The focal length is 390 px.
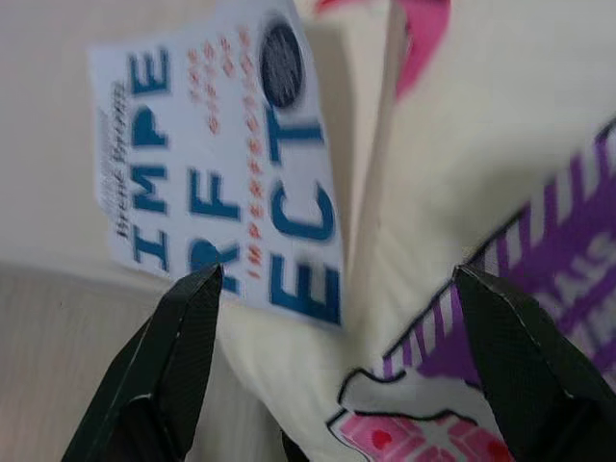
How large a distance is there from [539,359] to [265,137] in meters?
0.136

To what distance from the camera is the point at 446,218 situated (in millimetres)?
147

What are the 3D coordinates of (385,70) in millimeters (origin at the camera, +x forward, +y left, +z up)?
(168, -33, 67)

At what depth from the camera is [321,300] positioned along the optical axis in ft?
0.553

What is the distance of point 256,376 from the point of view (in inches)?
7.63

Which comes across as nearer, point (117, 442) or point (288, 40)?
point (117, 442)

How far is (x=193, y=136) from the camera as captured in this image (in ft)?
0.671

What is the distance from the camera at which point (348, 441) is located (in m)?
0.168

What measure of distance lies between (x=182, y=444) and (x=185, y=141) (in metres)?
0.166

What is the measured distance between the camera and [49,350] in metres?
0.844

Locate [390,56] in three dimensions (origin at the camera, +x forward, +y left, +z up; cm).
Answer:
(17.0, -3.6, 7.4)

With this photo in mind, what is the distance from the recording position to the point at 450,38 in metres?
0.167

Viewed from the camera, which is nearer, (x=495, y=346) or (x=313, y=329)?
(x=495, y=346)

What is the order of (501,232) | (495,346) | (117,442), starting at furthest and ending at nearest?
(501,232) → (495,346) → (117,442)

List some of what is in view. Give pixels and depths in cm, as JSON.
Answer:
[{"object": "book", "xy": [216, 164], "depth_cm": 19.7}]

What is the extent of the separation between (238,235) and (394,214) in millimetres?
79

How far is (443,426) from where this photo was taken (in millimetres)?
144
